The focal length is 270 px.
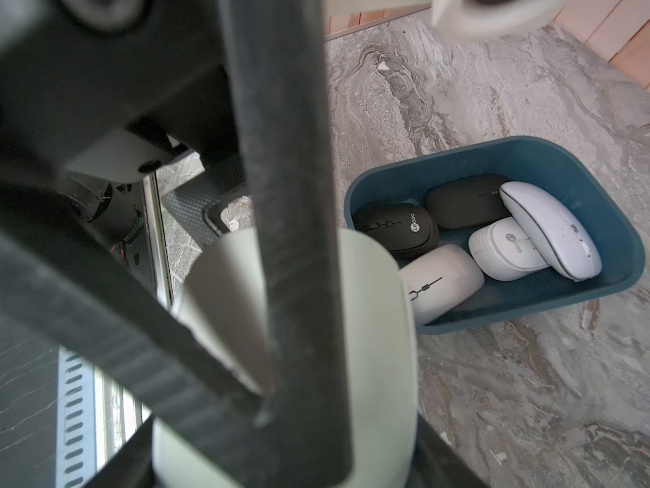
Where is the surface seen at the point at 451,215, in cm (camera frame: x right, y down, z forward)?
(14.3, -3.1, 33.9)

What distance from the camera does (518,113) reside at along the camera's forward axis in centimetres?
43.6

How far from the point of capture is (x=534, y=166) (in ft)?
1.106

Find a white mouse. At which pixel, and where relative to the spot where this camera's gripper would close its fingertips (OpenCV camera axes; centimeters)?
[506, 249], offset (19.7, -4.5, 21.5)

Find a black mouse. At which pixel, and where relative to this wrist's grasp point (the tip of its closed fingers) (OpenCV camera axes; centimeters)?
[396,228], offset (9.0, -6.6, 22.5)

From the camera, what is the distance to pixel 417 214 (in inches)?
12.82

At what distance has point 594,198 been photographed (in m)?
0.309

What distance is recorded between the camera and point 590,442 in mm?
277

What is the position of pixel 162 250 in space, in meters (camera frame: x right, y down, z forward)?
(-0.211, 0.008, 0.326)

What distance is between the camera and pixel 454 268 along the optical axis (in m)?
0.306

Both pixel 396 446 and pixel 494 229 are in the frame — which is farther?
pixel 494 229

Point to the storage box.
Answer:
[614,212]

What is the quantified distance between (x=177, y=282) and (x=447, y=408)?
31.4cm

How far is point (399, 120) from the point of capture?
1.397ft

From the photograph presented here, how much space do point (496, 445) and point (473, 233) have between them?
7.55 inches

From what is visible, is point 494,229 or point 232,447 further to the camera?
point 494,229

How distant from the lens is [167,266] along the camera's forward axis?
321mm

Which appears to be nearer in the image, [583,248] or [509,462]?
[509,462]

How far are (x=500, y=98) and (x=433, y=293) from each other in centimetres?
33.0

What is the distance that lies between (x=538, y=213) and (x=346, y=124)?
0.257 meters
